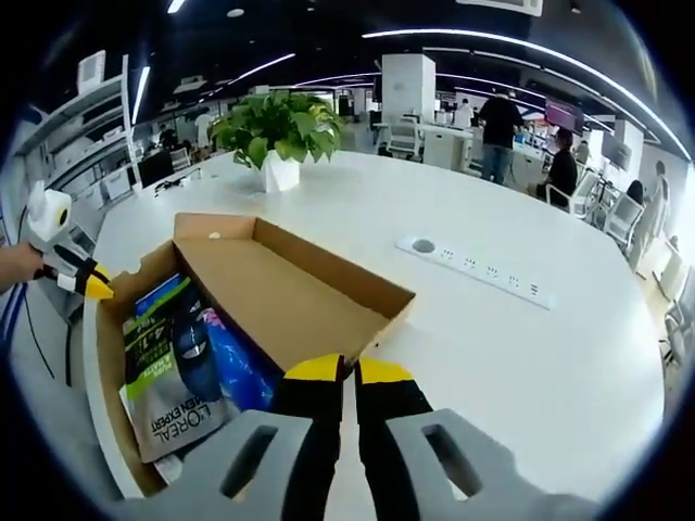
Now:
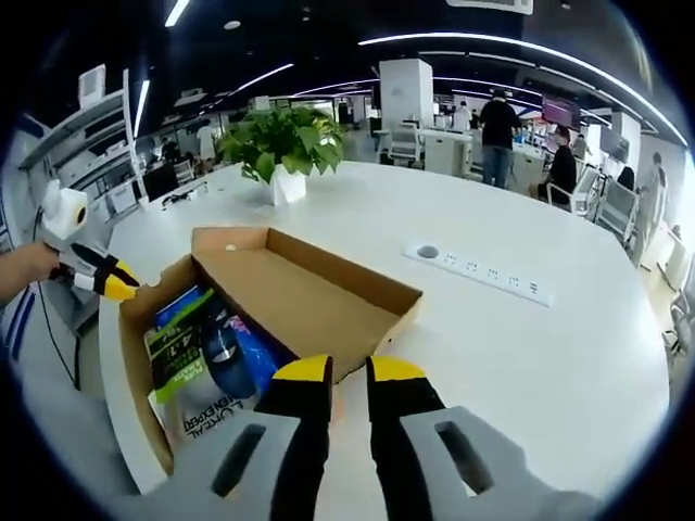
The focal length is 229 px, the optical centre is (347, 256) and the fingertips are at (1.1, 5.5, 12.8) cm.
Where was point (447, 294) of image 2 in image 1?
[442, 292]
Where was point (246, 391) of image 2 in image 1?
[213, 394]
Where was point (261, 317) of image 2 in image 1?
[236, 310]
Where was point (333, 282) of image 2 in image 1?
[321, 279]
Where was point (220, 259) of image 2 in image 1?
[202, 248]
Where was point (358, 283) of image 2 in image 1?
[347, 281]
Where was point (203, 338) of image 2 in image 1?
[175, 330]
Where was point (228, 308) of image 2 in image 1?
[203, 300]
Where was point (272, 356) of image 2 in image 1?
[246, 354]
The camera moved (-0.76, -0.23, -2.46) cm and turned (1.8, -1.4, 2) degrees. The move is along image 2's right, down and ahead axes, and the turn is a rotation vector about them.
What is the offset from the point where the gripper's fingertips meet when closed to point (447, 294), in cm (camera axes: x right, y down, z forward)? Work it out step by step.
Match in image 1: (442, 292)
Lens distortion: small
Without the rotation = (442, 292) rotated by (-1.8, 1.4, -2) degrees = (450, 296)
Disparity in x = 450 - 447 = 3 px, too small to triangulate
Depth by eye ≈ 31.4 cm
Right of the camera ≈ 14.9 cm
Down from the camera ≈ 5.6 cm
Offset = (right, down, depth) - fingertips = (14.9, 5.6, 31.4) - (1.1, 5.5, 12.8) = (13.8, 0.1, 18.6) cm
If I closed now, would that point be between the fingertips? no
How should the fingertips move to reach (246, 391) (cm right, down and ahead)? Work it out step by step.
Match in image 1: (213, 394)
Lens distortion: too large to triangulate
Depth by eye ≈ 13.8 cm
Right of the camera ≈ -7.6 cm
Down from the camera ≈ 10.2 cm
Offset = (right, down, depth) - fingertips = (-7.6, 10.2, 13.8) - (1.1, 5.5, 12.8) = (-8.7, 4.7, 1.0) cm
If I closed now, would that point be between the fingertips? no
